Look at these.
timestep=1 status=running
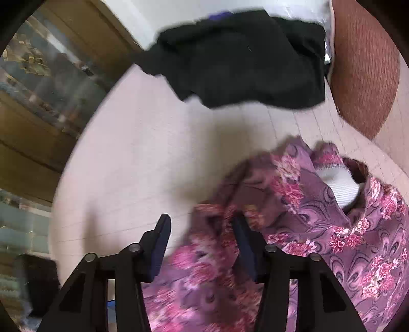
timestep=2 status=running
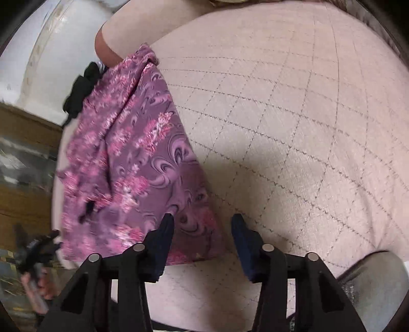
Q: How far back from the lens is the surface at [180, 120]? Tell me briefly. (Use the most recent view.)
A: The surface at [180, 120] is at a depth of 20.5 cm.
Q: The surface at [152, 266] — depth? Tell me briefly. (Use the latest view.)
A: The depth of the surface at [152, 266] is 6.9 cm.
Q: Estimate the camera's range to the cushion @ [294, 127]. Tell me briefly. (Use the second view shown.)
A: The cushion @ [294, 127] sits 12.8 cm from the camera.
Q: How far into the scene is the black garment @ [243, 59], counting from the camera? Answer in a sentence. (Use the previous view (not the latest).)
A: In camera coordinates, the black garment @ [243, 59] has a depth of 14.9 cm.
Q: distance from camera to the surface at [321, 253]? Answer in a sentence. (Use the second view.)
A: The range from the camera to the surface at [321, 253] is 9.3 cm.
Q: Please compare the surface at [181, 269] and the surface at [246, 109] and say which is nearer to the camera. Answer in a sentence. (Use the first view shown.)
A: Of the surface at [181, 269] and the surface at [246, 109], nearest the camera position is the surface at [181, 269].
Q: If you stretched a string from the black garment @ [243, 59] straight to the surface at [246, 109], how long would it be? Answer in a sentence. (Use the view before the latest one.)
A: Taking depth into account, the black garment @ [243, 59] and the surface at [246, 109] are 7.5 cm apart.
